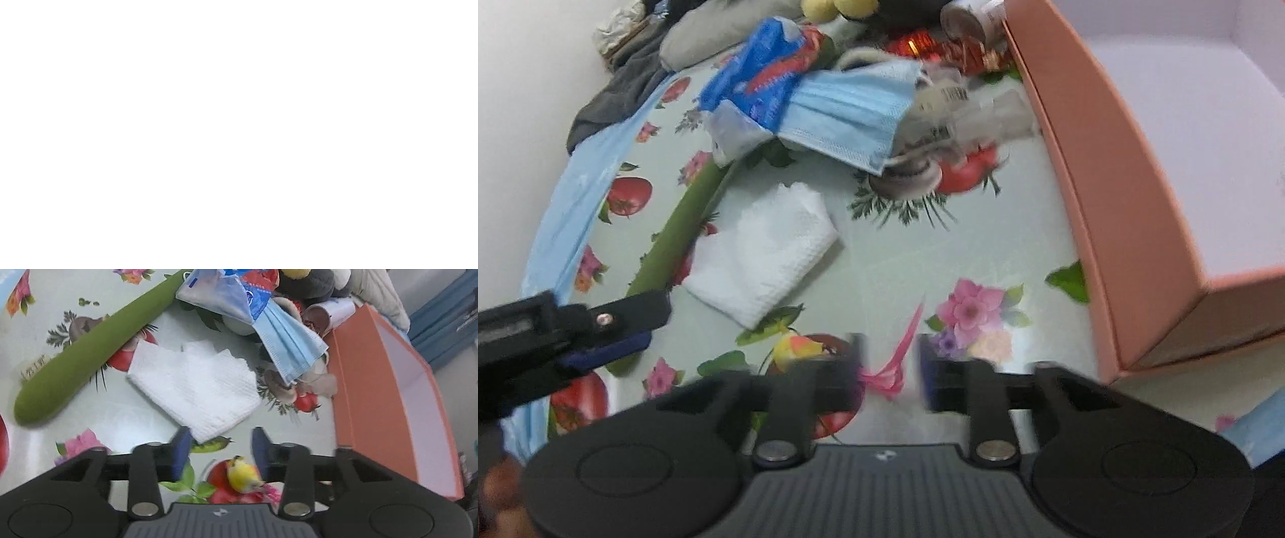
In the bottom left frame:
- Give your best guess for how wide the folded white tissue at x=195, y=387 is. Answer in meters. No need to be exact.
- 0.13 m
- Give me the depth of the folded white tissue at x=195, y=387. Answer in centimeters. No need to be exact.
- 28 cm
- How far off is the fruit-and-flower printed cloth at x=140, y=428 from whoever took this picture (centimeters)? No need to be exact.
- 23 cm
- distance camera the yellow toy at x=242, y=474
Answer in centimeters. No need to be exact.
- 23 cm
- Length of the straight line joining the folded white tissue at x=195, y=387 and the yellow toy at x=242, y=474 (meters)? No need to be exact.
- 0.10 m
